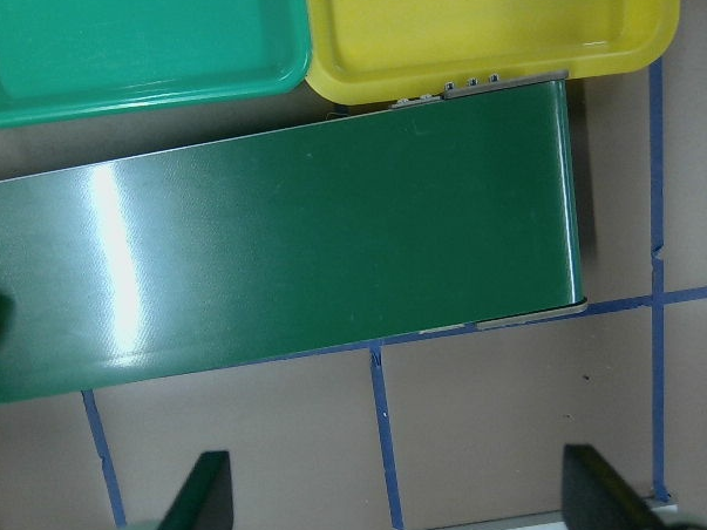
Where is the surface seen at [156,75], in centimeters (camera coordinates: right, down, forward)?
(-14.4, -13.8, 39.7)

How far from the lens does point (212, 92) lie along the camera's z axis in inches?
14.82

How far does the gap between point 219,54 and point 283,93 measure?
0.201 feet

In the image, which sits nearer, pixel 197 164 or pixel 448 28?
pixel 197 164

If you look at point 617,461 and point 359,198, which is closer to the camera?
point 359,198

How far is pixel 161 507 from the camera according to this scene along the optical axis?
0.488m

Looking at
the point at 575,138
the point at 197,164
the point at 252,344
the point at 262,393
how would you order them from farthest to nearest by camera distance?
1. the point at 262,393
2. the point at 575,138
3. the point at 252,344
4. the point at 197,164

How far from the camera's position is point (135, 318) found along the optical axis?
371mm

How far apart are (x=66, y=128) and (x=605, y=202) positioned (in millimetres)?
418

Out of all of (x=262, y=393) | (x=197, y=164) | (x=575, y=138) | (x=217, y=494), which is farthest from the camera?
(x=262, y=393)

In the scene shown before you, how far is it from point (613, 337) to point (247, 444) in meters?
0.326

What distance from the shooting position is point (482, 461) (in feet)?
1.590

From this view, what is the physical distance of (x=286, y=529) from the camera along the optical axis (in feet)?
1.631

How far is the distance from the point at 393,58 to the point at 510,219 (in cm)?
14.8

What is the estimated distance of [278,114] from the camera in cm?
41.0

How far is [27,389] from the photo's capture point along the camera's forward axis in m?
0.381

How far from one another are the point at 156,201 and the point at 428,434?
297 mm

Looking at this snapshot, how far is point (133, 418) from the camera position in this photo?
46.5 centimetres

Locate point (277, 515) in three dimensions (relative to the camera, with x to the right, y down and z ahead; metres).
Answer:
(-0.069, 0.226, 0.493)

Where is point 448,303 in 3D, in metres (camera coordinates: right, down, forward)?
(0.065, 0.026, 0.372)

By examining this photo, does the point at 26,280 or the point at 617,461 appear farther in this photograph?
the point at 617,461

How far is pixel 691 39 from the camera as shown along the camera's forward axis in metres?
0.403
